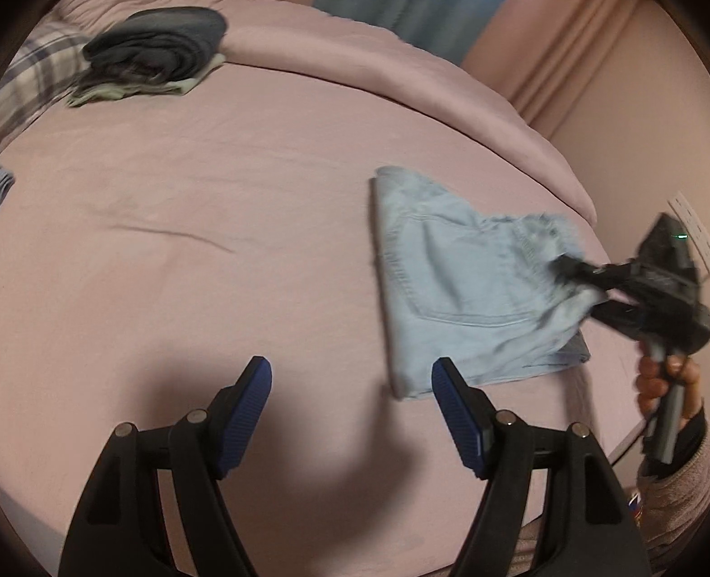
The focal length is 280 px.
Of the rolled pink duvet at (400, 72) and the spot at pixel (581, 200), the one with the larger depth is the spot at pixel (581, 200).
As the crow flies, the pink bed at (174, 221) to the rolled pink duvet at (400, 72) is 45.8 centimeters.
Comparing the spot at pixel (202, 325) with the spot at pixel (412, 366), the nearer to the camera is the spot at pixel (202, 325).
Going straight from the spot at pixel (202, 325) to the spot at pixel (146, 403) covers 5.0 centimeters.
